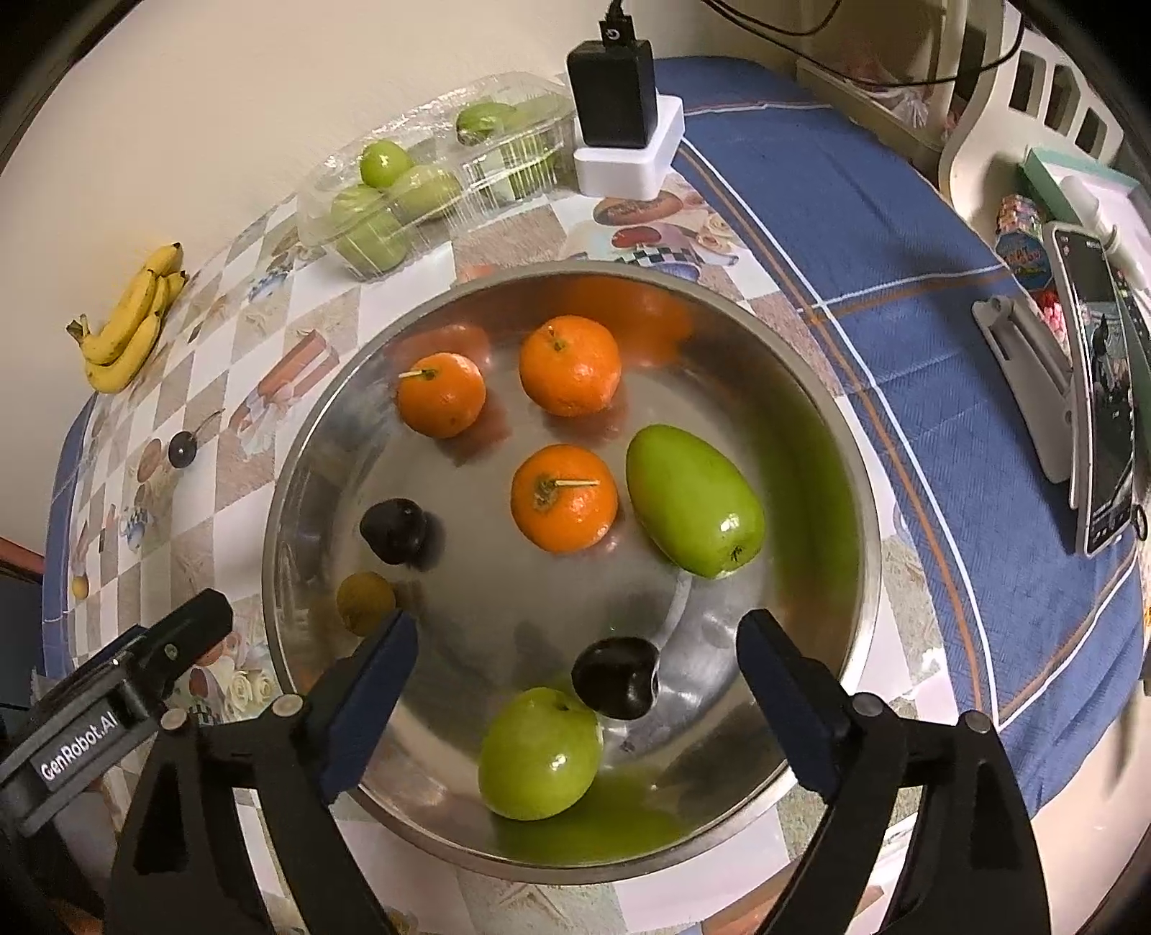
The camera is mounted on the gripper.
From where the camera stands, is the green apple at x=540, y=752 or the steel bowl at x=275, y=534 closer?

the green apple

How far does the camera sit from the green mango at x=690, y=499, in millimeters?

about 129 millimeters

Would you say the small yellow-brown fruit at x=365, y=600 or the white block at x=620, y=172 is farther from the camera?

the white block

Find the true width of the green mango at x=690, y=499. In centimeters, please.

about 3.6 centimeters

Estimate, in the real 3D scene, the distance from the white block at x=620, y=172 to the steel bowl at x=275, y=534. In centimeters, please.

about 25.8 centimeters

